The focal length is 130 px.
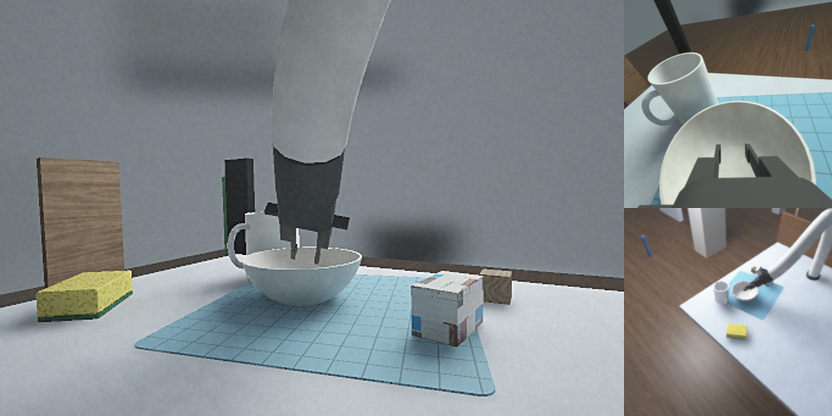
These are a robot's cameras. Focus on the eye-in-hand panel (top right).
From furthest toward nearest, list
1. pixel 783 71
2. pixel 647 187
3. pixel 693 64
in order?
pixel 783 71 → pixel 693 64 → pixel 647 187

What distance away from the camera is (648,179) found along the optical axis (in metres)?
0.193

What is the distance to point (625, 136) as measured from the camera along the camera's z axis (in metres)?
0.265

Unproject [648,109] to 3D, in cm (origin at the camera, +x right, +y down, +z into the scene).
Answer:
(-12.2, 0.8, 18.9)

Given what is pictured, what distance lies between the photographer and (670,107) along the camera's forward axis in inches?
8.36

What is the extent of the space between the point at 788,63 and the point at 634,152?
6.461 ft

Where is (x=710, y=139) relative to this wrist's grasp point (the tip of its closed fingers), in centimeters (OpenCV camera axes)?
(-3.3, 0.5, 5.8)

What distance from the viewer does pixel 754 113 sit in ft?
0.622

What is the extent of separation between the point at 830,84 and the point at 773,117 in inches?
6.79

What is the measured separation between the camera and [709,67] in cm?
218.0

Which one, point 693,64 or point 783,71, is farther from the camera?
point 783,71

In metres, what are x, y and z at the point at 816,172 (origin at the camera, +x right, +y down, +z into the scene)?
(0.108, 0.084, 0.161)

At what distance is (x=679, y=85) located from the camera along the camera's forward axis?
172mm

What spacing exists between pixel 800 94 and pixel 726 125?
15.6 cm

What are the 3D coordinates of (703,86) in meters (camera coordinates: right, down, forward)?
(-0.039, -0.028, 0.200)

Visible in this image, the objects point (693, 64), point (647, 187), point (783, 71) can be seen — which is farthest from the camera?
point (783, 71)

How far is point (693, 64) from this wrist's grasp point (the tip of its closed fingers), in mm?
174

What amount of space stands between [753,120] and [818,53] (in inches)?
84.57

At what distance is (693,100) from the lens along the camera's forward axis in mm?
197

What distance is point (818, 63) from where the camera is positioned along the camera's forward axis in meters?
1.674

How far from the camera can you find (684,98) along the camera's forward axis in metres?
0.189

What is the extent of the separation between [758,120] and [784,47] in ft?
7.663

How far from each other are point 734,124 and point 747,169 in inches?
2.63

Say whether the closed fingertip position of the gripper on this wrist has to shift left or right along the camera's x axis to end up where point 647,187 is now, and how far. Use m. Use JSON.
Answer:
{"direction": "left", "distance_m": 0.126}

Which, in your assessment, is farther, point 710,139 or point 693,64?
point 693,64
